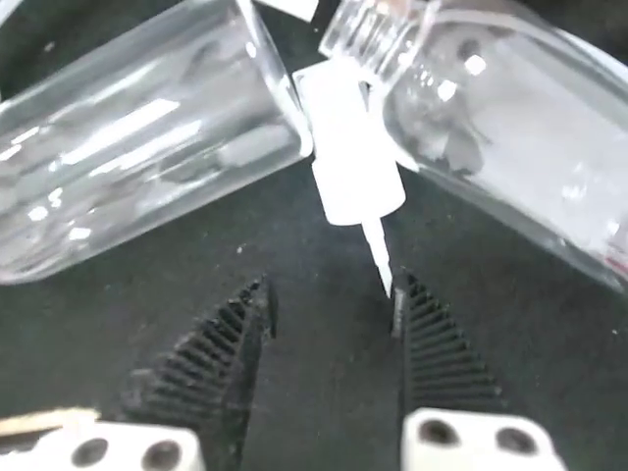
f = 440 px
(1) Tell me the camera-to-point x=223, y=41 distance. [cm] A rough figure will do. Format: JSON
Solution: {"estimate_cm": 12}
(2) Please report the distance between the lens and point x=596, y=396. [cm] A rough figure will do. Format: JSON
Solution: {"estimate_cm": 18}
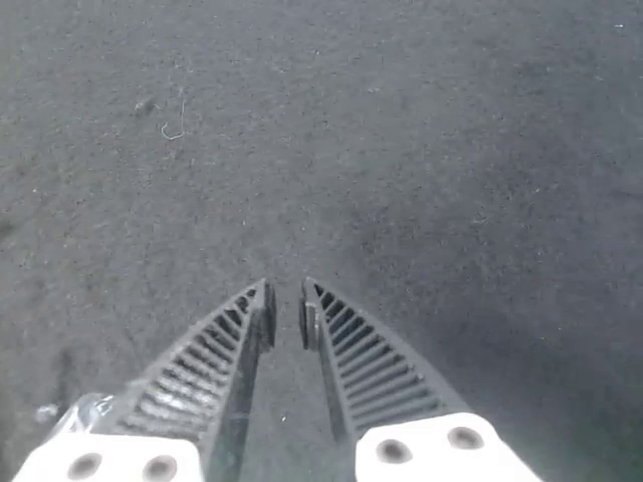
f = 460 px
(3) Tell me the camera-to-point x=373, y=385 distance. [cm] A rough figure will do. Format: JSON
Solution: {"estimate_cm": 9}
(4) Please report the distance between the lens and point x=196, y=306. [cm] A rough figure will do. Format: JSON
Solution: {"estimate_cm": 19}
